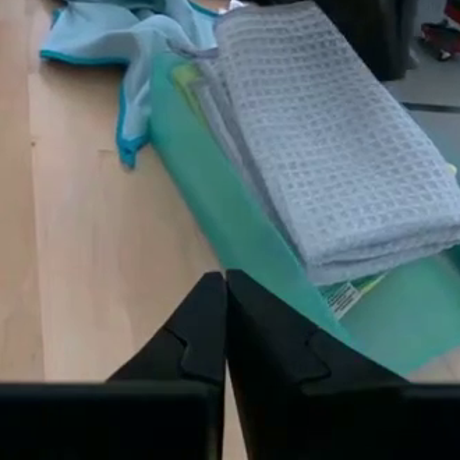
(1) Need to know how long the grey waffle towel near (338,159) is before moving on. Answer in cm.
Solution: About 19.6 cm.
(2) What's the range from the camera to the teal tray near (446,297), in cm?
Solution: Around 30.8 cm.
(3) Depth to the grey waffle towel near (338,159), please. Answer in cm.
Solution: It's roughly 25.1 cm from the lens.
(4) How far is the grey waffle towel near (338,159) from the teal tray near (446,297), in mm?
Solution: roughly 142 mm
